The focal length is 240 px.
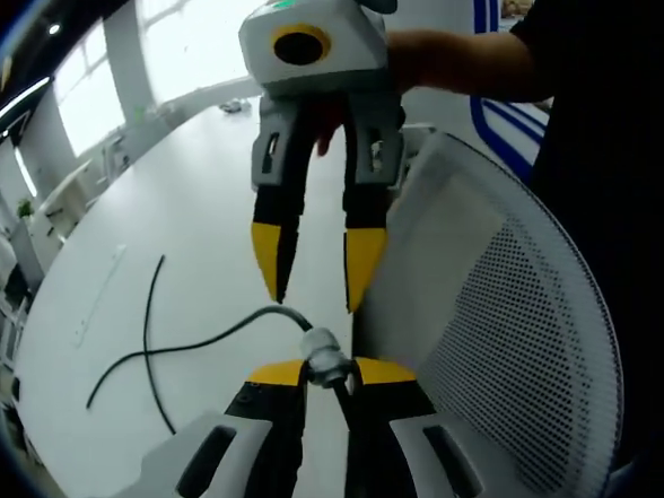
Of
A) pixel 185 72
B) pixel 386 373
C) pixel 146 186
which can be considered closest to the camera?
pixel 386 373

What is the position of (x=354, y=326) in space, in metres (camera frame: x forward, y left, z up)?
(0.324, -0.031, -0.110)

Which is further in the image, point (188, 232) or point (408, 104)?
point (408, 104)

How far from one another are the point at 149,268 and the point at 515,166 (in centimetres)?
193.3

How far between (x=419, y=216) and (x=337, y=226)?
0.677ft

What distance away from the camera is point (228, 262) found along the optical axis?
39.2 centimetres

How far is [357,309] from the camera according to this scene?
33.0 cm

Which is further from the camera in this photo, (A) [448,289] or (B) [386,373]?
(A) [448,289]

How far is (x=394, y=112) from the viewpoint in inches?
4.45

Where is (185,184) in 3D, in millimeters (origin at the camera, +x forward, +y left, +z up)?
(613, 445, 199)

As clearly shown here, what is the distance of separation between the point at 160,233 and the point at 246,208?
0.761 feet

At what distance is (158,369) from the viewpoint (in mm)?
256

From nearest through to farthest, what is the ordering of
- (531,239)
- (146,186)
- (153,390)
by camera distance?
(531,239), (153,390), (146,186)

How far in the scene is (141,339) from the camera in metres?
0.29

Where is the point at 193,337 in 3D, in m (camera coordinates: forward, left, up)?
(0.297, 0.207, -0.131)

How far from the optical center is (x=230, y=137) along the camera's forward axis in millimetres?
851

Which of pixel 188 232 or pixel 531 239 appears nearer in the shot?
pixel 531 239

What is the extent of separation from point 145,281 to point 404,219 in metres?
0.48

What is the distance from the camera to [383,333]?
270 millimetres

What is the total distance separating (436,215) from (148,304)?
47.5 centimetres

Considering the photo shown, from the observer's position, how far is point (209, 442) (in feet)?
0.14

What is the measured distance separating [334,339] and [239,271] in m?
0.30

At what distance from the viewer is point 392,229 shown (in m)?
0.28
